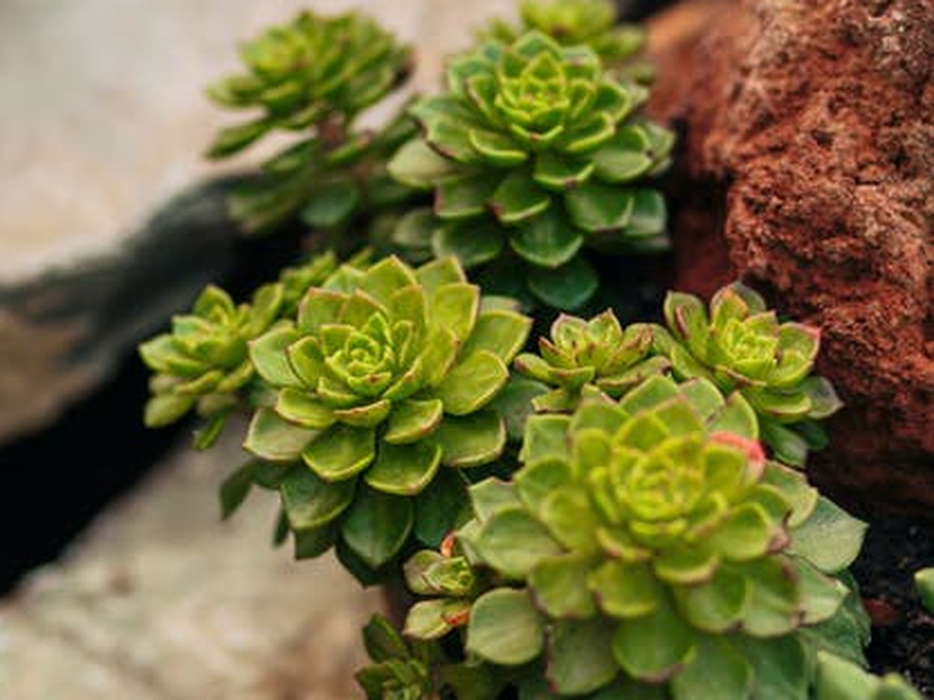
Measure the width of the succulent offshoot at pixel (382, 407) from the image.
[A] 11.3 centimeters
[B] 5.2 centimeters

[B] 5.2 centimeters

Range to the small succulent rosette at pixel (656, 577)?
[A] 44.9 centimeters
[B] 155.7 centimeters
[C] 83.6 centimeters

[A] 44.9 centimeters

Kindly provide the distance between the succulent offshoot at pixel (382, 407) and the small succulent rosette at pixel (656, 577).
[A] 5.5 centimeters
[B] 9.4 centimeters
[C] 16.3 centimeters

[A] 5.5 centimeters

